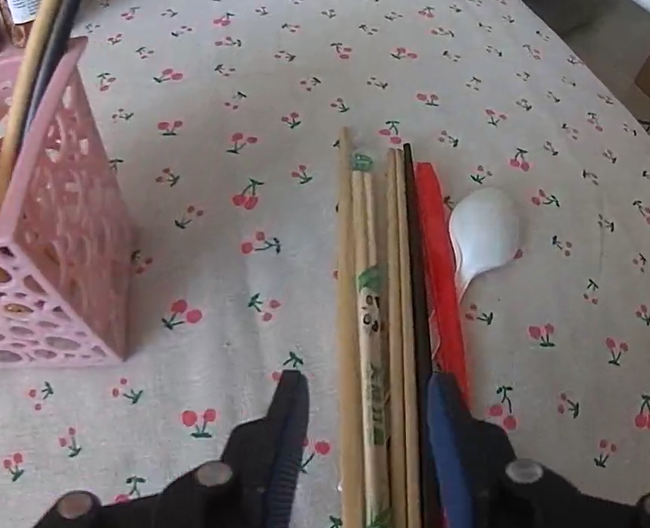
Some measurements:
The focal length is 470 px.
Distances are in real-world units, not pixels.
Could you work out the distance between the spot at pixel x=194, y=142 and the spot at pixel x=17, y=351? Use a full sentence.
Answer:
The Euclidean distance from the spot at pixel x=194, y=142 to the spot at pixel x=17, y=351 measures 13.4 cm.
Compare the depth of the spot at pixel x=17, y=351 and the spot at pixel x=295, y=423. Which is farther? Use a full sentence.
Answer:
Of the two, the spot at pixel x=17, y=351 and the spot at pixel x=295, y=423, the farther is the spot at pixel x=17, y=351.
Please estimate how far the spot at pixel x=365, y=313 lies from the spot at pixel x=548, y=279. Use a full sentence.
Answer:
A string stretched from the spot at pixel x=365, y=313 to the spot at pixel x=548, y=279 would measure 9.5 cm.
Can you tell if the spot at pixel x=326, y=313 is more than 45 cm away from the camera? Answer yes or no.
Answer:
no
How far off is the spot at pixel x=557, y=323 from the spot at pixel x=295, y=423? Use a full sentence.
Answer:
The Euclidean distance from the spot at pixel x=295, y=423 to the spot at pixel x=557, y=323 measures 14.7 cm.
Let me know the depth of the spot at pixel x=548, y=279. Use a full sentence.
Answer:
The spot at pixel x=548, y=279 is at a depth of 20.6 cm.
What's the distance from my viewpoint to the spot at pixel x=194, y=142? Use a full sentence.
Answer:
The image puts the spot at pixel x=194, y=142 at a depth of 23.0 cm.
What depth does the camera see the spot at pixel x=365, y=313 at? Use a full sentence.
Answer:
Looking through the camera, the spot at pixel x=365, y=313 is about 18.2 cm away.
